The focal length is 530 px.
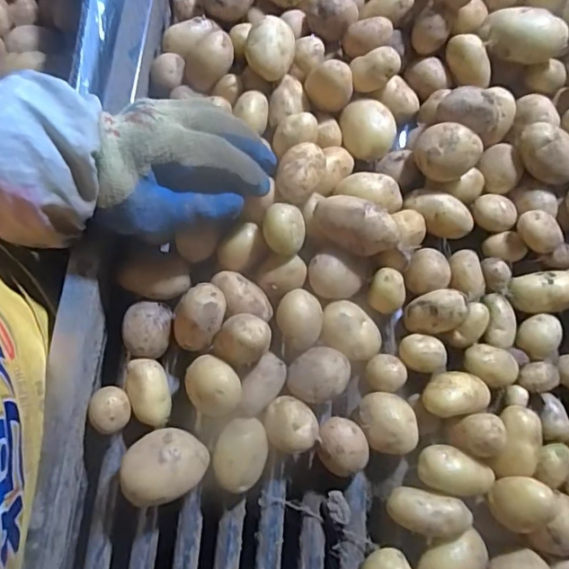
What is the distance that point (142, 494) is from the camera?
35.8 centimetres

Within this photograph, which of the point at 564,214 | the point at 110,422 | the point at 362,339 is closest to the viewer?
the point at 110,422

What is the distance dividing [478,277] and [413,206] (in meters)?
0.076

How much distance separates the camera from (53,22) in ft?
1.976

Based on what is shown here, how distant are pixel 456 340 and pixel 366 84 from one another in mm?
229

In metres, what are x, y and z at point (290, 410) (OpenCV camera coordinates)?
(0.002, 0.091, 0.398)

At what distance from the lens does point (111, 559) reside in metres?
0.383

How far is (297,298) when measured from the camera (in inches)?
15.90

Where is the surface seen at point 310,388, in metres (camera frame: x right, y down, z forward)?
(0.017, 0.075, 0.398)

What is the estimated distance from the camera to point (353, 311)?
42.3 cm

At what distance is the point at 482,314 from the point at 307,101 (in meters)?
0.234

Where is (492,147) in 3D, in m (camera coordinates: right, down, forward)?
(0.179, -0.122, 0.474)

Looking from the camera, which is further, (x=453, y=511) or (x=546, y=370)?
(x=546, y=370)

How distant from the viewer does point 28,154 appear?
1.011 feet

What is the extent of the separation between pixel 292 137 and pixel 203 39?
0.122m

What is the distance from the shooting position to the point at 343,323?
0.420m

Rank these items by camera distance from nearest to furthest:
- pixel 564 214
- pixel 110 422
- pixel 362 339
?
1. pixel 110 422
2. pixel 362 339
3. pixel 564 214

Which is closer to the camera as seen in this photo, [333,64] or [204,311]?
[204,311]

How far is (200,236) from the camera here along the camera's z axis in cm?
40.5

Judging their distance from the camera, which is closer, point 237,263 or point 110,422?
point 110,422

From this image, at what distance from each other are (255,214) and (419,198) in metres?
0.138

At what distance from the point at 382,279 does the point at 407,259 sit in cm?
2.7

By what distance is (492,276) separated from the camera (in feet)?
1.474
